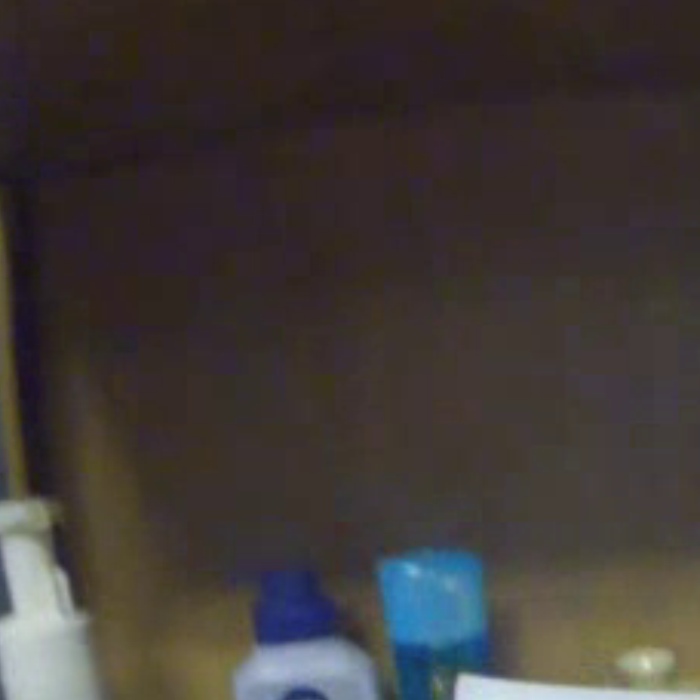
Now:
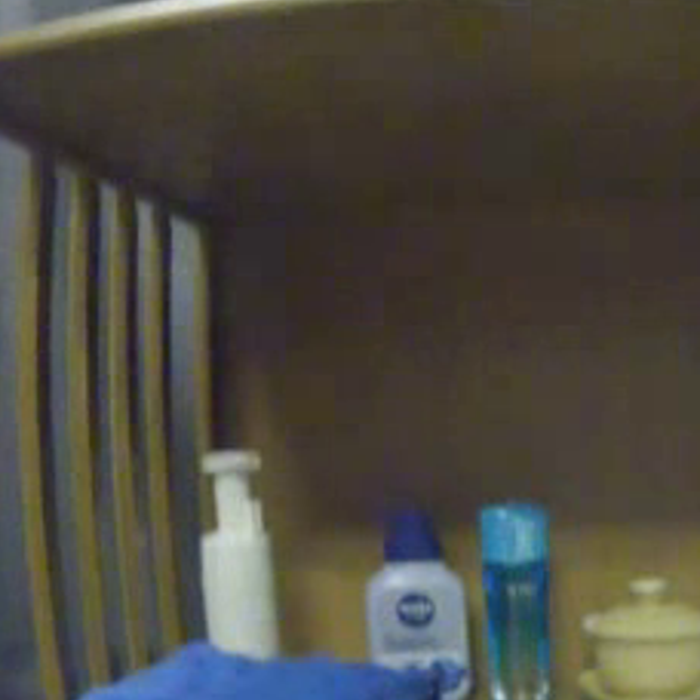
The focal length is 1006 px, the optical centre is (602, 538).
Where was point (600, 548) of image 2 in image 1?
[568, 607]
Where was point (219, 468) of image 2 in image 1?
[2, 524]
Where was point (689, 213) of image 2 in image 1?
[670, 109]
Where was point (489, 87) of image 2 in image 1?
out of view
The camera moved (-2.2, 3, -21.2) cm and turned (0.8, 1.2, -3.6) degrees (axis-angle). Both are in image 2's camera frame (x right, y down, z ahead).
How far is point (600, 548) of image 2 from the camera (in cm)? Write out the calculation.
In image 1: (568, 607)
Lens distortion: too large to triangulate
Depth ≈ 66.8 cm
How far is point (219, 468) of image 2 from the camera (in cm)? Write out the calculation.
In image 1: (2, 524)
Lens distortion: too large to triangulate
Depth ≈ 54.8 cm
